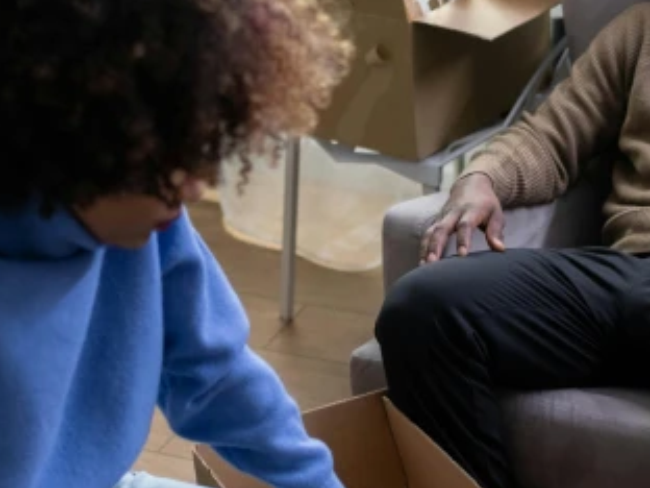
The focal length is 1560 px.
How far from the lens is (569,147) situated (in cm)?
222

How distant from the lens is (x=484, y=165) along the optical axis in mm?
2148

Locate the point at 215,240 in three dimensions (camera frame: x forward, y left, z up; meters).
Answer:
(3.18, 0.22, 0.01)

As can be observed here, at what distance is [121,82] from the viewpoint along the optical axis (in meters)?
1.06

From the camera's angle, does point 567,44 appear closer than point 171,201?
No

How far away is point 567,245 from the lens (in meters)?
2.30

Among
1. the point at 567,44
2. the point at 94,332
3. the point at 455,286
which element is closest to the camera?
the point at 94,332

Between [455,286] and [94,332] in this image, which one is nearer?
[94,332]

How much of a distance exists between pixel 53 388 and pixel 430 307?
2.60 ft

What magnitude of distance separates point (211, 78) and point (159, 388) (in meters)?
0.44

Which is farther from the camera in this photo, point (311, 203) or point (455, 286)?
point (311, 203)

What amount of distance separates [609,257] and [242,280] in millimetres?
1079

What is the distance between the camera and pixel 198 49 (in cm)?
108

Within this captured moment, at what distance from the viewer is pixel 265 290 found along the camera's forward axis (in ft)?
9.70

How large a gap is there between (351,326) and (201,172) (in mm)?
1697

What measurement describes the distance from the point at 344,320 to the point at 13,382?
5.46ft

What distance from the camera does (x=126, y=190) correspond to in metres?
1.11

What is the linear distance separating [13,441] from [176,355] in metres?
0.24

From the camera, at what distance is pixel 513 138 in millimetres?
2200

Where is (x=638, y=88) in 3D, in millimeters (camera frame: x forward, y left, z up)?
(2215, -446, 221)

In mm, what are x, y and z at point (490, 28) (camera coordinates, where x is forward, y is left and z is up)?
(2286, -242, 314)

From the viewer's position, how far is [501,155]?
216 cm

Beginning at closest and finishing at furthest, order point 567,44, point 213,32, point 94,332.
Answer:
point 213,32 → point 94,332 → point 567,44
